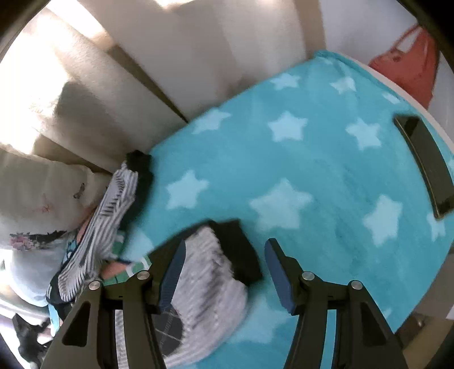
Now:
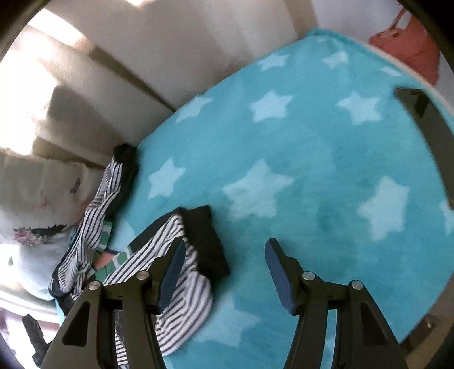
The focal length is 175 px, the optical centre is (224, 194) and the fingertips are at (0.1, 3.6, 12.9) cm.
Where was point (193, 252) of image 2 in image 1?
[226, 261]
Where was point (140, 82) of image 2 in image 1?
[157, 88]
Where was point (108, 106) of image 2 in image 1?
[121, 109]
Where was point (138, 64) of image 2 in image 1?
[157, 68]
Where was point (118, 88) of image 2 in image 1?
[134, 91]
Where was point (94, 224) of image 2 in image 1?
[106, 234]
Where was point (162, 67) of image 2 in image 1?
[180, 76]
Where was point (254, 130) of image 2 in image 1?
[274, 149]
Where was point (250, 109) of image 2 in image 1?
[269, 128]
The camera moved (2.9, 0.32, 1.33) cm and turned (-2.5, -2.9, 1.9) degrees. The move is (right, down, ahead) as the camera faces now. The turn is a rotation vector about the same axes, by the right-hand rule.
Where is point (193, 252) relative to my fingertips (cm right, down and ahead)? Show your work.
Match in image 1: (226, 261)
Lens distortion: small
Corrected for the turn = (226, 261) rotated by (2.5, 2.9, -1.9) degrees = (237, 252)
Parallax in x = 237 - 193 = 44 px
Pixels from centre = 237 - 224 = 13 px
Depth = (focal length * move right - pixels from centre * move ahead) / parallax = (175 * 2.9 - 13 * 1.33) / 44 = (507.5 - 17.29) / 44 = 490.21 / 44 = 11.1 cm
Right of the camera: about -2.1 cm
Down from the camera: about 3.9 cm
Offset = (right, down, depth) - fingertips = (-2.1, 3.9, 11.1) - (0.1, 3.6, 12.9) = (-2.2, 0.3, -1.8) cm
Between the fingers? maybe
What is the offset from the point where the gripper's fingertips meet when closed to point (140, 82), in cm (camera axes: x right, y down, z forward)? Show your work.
Match in image 1: (157, 88)
Lens distortion: too large to triangulate
Estimated depth: about 20.3 cm
Right of the camera: about -12.9 cm
Down from the camera: about -17.3 cm
Offset = (right, down, depth) - fingertips = (-12.9, -17.3, 20.3) - (0.1, 3.6, 12.9) = (-13.0, -20.9, 7.4) cm
Between the fingers? no
